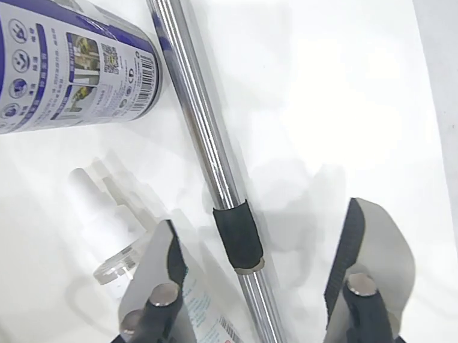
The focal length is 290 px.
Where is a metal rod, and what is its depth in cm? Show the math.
Pixel: (207, 130)
Edge pixels: (205, 180), (239, 169)
Apparent span = √((239 − 205)² + (180 − 169)²) = 36 px
Actual span ≈ 1.7 cm
Depth = focal length × actual span / apparent span = 290 × 1.7 / 36 = 13.7 cm
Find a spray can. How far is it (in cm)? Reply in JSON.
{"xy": [15, 47], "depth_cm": 6.3}
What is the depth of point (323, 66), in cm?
12.7
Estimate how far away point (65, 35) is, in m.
0.076
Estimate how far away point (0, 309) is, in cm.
20.4
